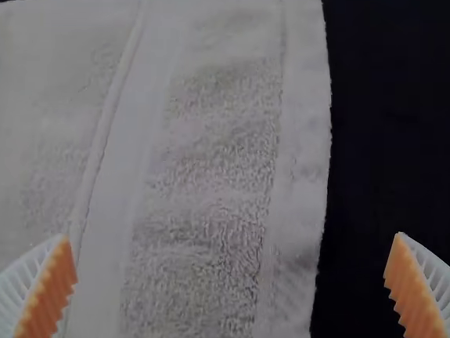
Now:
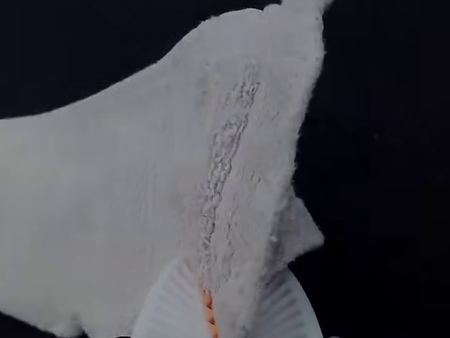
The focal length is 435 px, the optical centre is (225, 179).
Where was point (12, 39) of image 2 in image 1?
out of view
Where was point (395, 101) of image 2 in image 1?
out of view
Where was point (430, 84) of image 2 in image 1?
out of view
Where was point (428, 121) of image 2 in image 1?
out of view
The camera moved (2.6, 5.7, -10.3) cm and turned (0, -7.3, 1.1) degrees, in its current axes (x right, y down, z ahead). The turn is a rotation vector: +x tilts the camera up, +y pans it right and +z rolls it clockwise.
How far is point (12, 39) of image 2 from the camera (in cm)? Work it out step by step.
In image 1: out of view, so can't triangulate
Depth ~ 35.4 cm
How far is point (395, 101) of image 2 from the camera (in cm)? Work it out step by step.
In image 1: out of view, so can't triangulate
Depth ~ 22.9 cm
